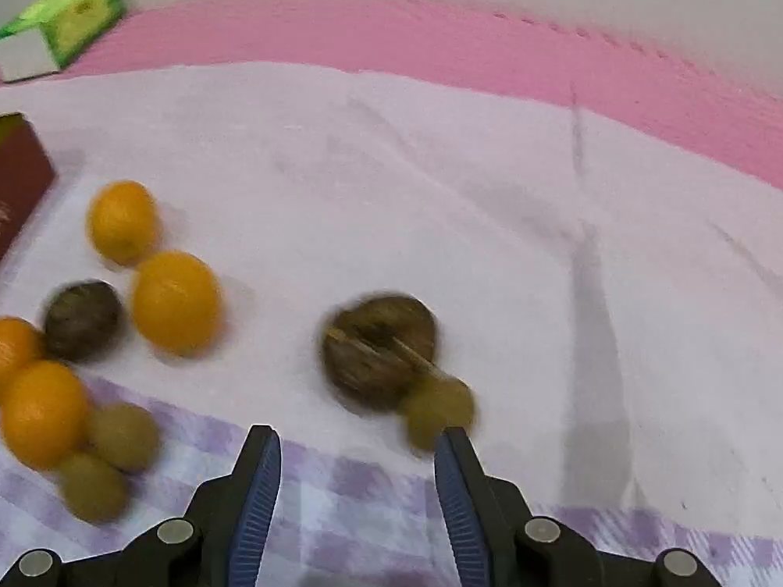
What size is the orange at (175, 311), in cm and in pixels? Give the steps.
True span: about 3.7 cm
Edges: (166, 351), (190, 254)
Span in pixels = sqrt((190 - 166)^2 + (351 - 254)^2) = 100 px
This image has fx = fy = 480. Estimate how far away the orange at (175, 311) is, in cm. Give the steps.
Distance = focal length * true span / span in pixels = 480 * 3.7 / 100 = 17.8 cm
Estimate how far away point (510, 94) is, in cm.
27.7
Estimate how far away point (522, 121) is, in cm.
25.9
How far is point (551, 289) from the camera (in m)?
0.19
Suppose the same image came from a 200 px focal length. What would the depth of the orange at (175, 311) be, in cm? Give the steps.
Distance = focal length * true span / span in pixels = 200 * 3.7 / 100 = 7.4 cm
